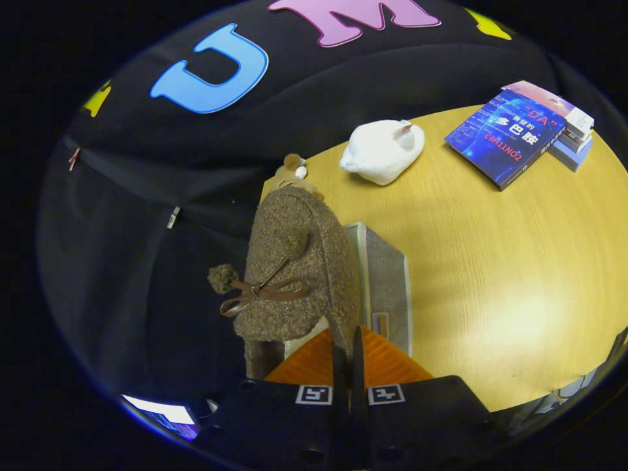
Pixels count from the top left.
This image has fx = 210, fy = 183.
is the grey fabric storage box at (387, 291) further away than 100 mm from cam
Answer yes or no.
yes
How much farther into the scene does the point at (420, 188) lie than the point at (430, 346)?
112 mm
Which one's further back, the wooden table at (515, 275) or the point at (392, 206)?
the point at (392, 206)
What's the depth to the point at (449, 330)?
260 mm
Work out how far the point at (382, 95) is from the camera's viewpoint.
439 mm
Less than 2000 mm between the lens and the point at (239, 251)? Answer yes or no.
yes
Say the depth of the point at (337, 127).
569 mm
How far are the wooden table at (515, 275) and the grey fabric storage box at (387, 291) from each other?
217 mm
